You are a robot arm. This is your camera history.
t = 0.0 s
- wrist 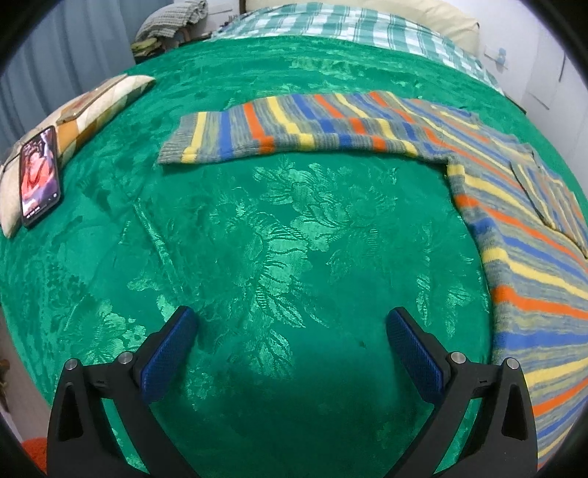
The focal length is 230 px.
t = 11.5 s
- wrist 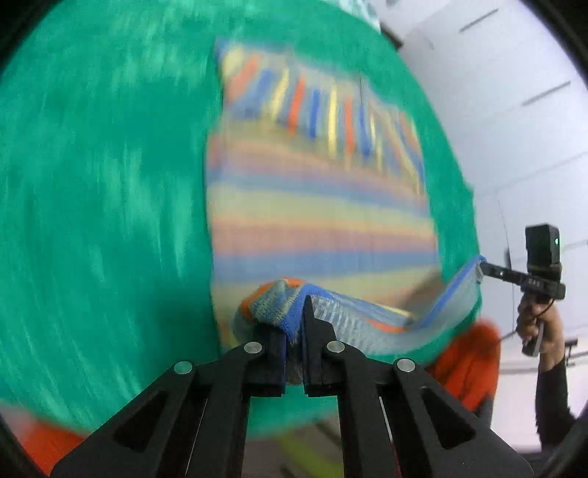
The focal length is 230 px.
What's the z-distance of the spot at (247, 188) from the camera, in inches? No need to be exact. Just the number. 8
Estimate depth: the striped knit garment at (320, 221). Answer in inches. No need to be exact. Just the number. 9
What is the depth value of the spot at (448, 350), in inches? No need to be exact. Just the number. 13
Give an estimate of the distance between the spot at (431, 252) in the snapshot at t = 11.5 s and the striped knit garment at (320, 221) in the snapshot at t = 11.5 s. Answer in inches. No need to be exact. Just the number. 9
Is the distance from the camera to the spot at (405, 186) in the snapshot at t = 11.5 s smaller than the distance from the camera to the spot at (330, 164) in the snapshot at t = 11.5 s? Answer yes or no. no
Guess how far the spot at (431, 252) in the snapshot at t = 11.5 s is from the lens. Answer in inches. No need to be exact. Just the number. 13
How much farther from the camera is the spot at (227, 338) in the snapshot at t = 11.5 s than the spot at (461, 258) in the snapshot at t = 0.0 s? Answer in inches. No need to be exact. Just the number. 2
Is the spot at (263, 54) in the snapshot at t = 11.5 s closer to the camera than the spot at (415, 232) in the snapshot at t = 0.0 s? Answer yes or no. no
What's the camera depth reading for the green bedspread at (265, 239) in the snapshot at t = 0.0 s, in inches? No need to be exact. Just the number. 5
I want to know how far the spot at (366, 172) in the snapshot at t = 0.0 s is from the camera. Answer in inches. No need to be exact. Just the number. 6
